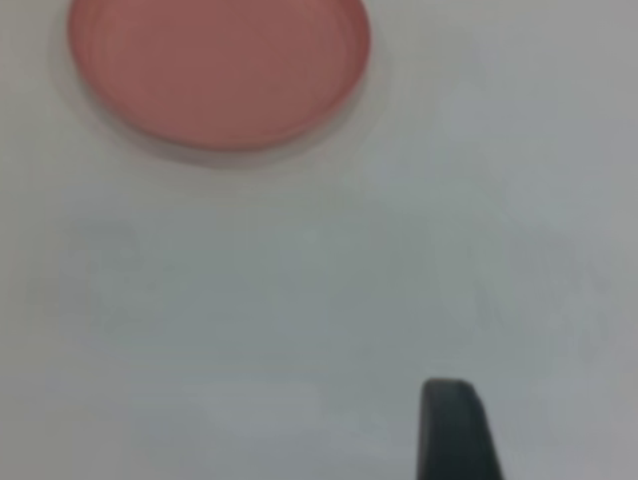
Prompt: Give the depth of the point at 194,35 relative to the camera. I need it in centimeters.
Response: 56.5 cm

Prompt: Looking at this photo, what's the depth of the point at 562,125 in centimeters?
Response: 56.8 cm

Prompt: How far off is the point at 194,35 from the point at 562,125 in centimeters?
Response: 26.3 cm

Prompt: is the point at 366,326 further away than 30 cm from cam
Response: yep

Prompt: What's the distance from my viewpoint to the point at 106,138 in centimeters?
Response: 51.5 cm

